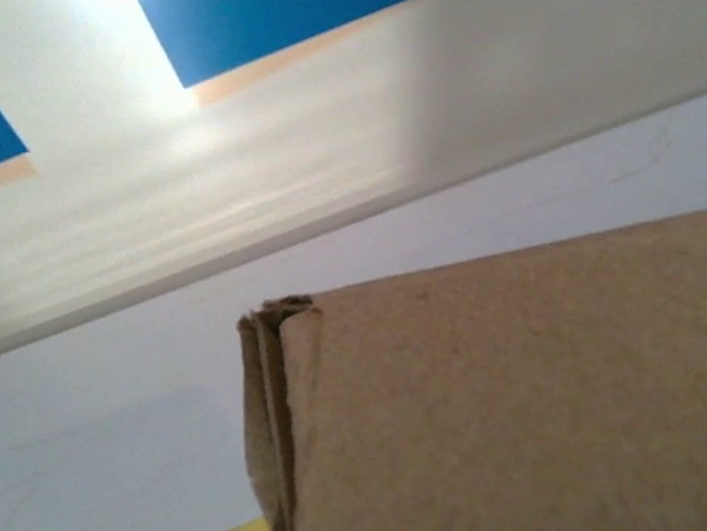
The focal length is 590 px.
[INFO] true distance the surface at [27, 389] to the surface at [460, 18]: 40.5 centimetres
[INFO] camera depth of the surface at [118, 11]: 40.2 centimetres
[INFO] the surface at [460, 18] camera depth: 42.0 centimetres
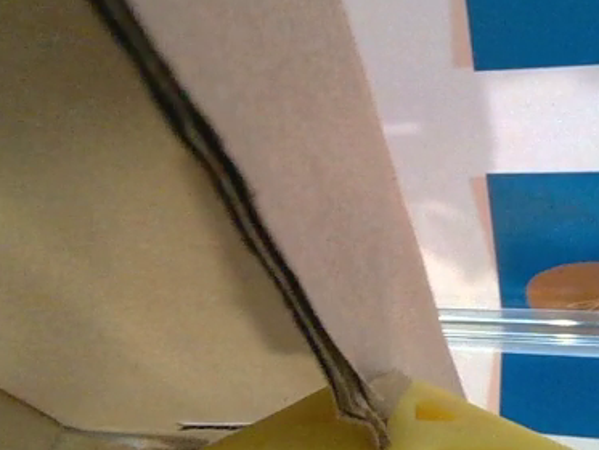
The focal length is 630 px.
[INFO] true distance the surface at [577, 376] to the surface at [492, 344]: 10.7 centimetres
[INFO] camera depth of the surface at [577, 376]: 73.3 centimetres
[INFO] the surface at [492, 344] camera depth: 78.5 centimetres
